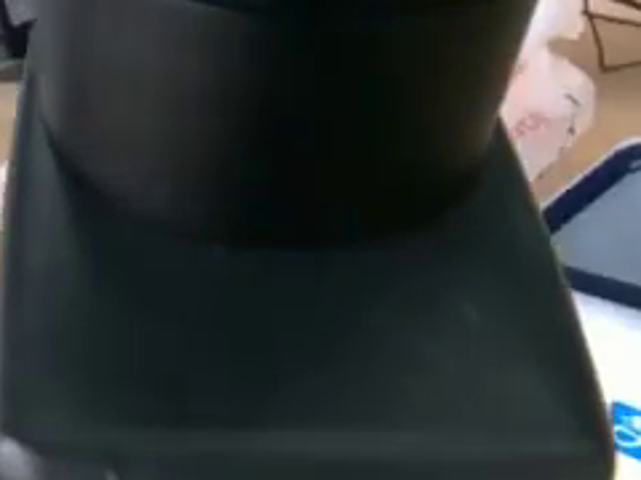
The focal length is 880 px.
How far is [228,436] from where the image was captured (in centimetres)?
5.2

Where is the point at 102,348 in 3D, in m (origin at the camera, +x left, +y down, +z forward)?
(0.014, 0.007, 0.055)

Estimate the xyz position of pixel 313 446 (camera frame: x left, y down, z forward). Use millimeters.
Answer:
(1, 13, 53)

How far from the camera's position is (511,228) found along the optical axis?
69mm

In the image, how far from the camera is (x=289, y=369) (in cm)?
5.6

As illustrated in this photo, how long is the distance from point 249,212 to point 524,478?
0.024 meters

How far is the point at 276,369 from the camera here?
2.21 inches

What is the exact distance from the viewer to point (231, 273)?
0.061 metres

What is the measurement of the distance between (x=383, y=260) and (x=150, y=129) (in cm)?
1.9

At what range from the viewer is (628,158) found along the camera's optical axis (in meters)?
0.352

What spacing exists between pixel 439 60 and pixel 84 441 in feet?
0.106

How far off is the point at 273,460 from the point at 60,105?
0.030m

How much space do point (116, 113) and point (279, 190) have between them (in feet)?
0.040

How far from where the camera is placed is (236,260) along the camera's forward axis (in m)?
0.062

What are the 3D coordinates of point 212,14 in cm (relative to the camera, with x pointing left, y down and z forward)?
(0.7, -1.3, 5.3)

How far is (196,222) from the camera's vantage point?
0.202 feet

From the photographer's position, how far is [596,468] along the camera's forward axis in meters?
0.057
